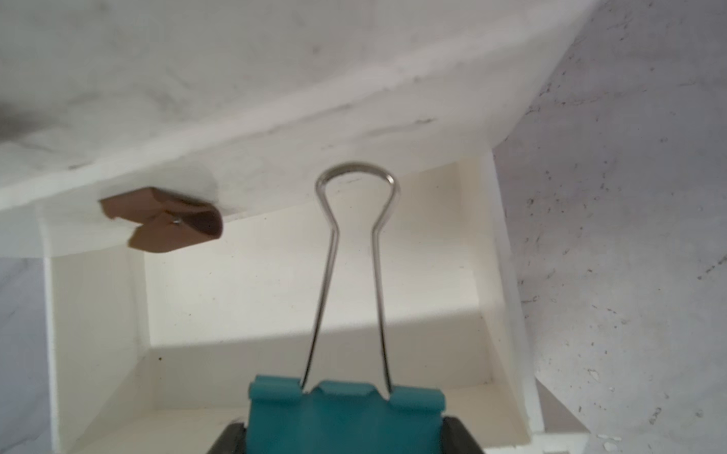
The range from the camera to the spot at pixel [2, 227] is 11.0 cm.
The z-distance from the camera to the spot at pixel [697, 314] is 19.6 cm.
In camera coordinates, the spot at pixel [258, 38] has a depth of 6.1 cm.
